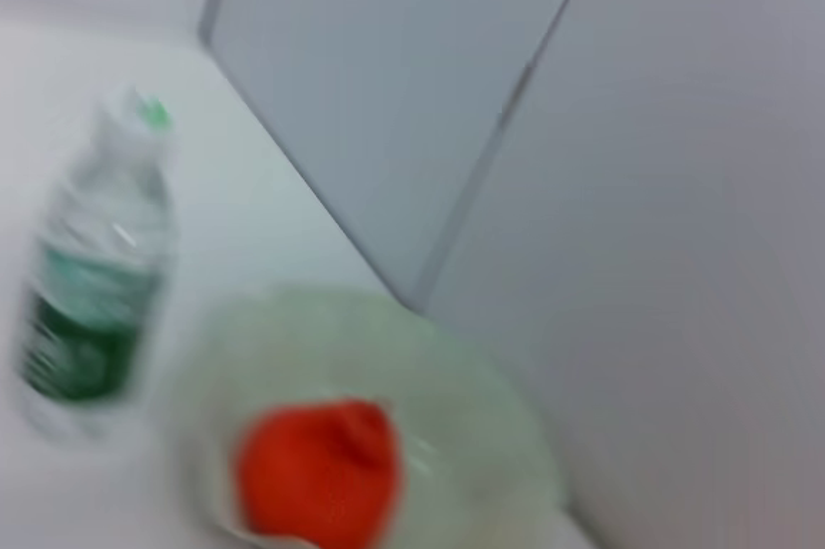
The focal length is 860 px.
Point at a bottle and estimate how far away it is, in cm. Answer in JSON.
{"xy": [106, 235], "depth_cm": 40.2}
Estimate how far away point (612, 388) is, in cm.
54.1
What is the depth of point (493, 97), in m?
0.609
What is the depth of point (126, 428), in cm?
49.5
